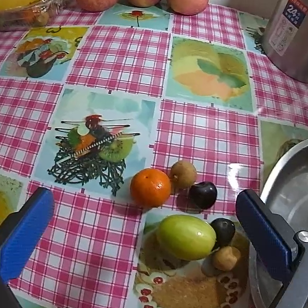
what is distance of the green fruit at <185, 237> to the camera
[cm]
15.8 cm
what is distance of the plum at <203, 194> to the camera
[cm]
18.9 cm
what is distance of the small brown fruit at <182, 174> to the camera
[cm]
19.5 cm
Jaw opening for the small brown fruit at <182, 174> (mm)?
26 mm
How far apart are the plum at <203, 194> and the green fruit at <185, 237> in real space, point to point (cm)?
4.6 cm
